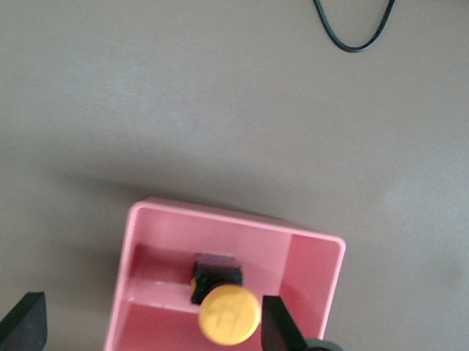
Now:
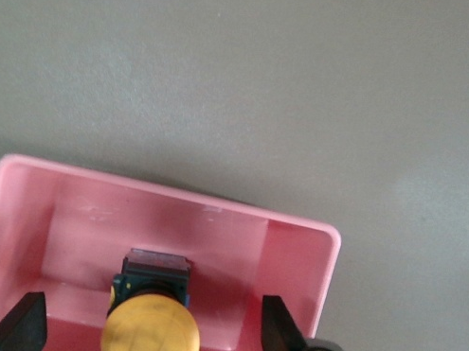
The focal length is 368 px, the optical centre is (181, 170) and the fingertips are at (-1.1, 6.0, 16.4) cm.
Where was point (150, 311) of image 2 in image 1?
[230, 295]
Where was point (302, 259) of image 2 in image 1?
[319, 259]
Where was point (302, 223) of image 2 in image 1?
[317, 236]
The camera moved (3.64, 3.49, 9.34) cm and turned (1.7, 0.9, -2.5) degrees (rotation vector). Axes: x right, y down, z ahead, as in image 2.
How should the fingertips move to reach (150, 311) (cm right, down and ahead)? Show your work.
Same point in image 1: (230, 295)
Lens distortion: small
Corrected for the turn = (230, 295) rotated by (-1.7, -0.9, 2.5) degrees = (219, 309)
Parallax in x = 219 - 150 = 69 px
Pixels from centre = 219 - 181 = 38 px
Depth = (focal length * move right - pixels from centre * move ahead) / parallax = (368 * 3.64 - 38 * 9.34) / 69 = (1339.52 - 354.92) / 69 = 984.6 / 69 = 14.3 cm
Right of the camera = (x - centre x) * depth / focal length = (150 - 181) * 14.3 / 368 = -1.2 cm
Down from the camera = (y - centre y) * depth / focal length = (311 - 170) * 14.3 / 368 = 5.5 cm
From the fingertips = (right, down, depth) - fingertips = (-1.2, 5.5, 14.3) - (-1.1, 6.0, 16.4) = (-0.1, -0.5, -2.1) cm
Between the fingers? yes
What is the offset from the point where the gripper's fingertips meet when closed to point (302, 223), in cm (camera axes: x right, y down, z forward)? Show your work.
Same point in image 1: (317, 236)
Lens distortion: small
Corrected for the turn = (317, 236) rotated by (-1.7, -0.9, 2.5) degrees = (308, 253)
Parallax in y = 253 - 223 = 30 px
Pixels from centre = 253 - 170 = 83 px
Depth = (focal length * move down - pixels from centre * move ahead) / parallax = (368 * 3.49 - 83 * 9.34) / 30 = (1284.32 - 775.22) / 30 = 509.1 / 30 = 17.0 cm
Right of the camera = (x - centre x) * depth / focal length = (302 - 181) * 17.0 / 368 = 5.6 cm
Down from the camera = (y - centre y) * depth / focal length = (223 - 170) * 17.0 / 368 = 2.4 cm
From the fingertips = (right, down, depth) - fingertips = (5.6, 2.4, 17.0) - (-1.1, 6.0, 16.4) = (6.7, -3.6, 0.6) cm
Between the fingers? no
